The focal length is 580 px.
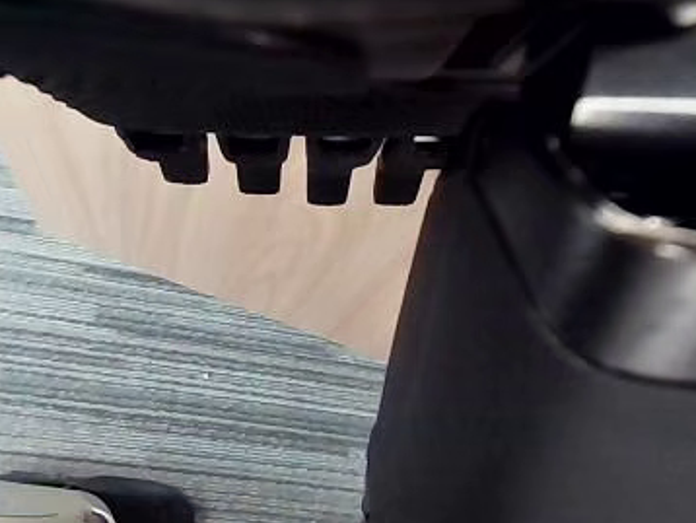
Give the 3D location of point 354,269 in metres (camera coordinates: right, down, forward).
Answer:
(0.004, 0.005, 0.401)

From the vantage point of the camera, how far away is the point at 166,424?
1.858 ft

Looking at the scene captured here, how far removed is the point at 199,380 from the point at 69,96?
553 mm

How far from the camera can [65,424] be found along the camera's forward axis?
54.1cm

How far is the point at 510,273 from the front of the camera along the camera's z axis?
51 mm

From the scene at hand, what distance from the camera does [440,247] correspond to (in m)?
0.06

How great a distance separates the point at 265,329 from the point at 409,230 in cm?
33.5

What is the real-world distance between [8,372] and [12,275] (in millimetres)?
98

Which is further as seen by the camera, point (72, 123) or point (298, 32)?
point (72, 123)

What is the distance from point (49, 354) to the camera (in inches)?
21.80

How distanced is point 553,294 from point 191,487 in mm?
580

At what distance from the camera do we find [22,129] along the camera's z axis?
13.82 inches

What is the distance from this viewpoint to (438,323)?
6.1 cm

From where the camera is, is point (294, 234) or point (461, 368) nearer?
point (461, 368)

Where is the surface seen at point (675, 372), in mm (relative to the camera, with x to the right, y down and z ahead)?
(23, 8, 43)

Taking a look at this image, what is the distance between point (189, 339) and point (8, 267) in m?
0.20

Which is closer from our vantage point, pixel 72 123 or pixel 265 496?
pixel 72 123

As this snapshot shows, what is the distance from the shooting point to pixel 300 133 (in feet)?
0.25

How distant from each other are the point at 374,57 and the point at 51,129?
1.132ft

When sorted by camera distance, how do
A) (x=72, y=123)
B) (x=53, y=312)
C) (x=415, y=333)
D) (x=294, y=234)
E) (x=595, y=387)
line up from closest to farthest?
(x=595, y=387) < (x=415, y=333) < (x=72, y=123) < (x=294, y=234) < (x=53, y=312)

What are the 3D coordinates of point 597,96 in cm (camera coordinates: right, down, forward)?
(2.1, -1.4, 5.0)

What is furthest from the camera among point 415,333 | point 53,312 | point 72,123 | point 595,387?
point 53,312

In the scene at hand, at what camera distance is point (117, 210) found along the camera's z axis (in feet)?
1.39
